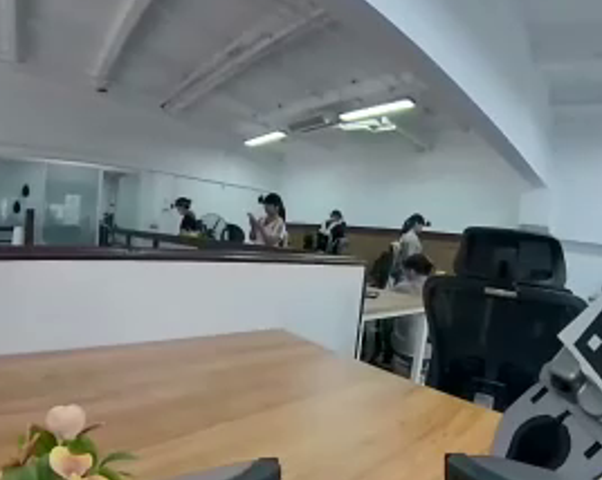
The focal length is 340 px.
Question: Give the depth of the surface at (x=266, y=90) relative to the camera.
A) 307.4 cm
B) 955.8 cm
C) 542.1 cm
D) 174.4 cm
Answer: C

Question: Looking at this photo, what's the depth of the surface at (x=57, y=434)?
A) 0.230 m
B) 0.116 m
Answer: A

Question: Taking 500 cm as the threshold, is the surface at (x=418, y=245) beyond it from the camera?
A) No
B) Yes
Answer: A

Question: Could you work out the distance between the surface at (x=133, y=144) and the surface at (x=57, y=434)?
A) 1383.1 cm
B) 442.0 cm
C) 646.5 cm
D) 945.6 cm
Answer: C

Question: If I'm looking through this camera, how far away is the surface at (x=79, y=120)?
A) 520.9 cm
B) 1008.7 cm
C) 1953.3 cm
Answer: A

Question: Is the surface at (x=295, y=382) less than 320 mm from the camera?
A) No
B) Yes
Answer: A

